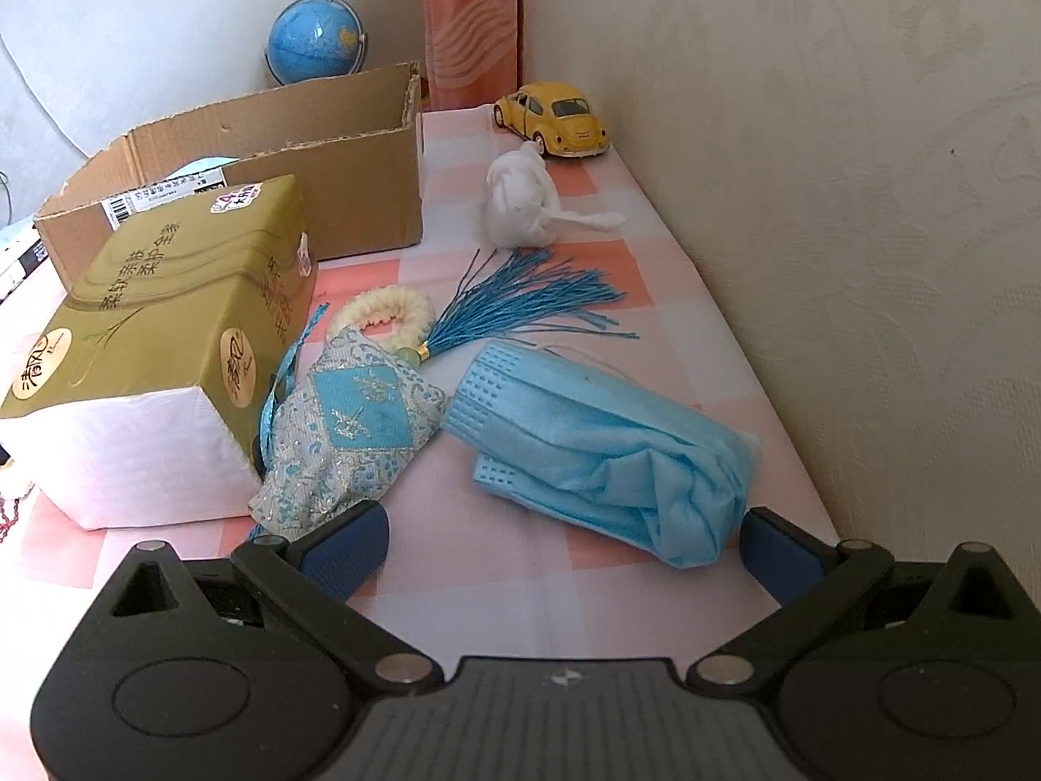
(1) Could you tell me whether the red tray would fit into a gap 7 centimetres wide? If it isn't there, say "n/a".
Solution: n/a
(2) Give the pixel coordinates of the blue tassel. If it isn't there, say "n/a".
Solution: (526,297)
